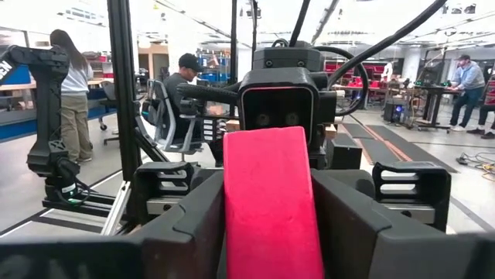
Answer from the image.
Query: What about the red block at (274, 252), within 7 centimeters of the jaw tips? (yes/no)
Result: yes
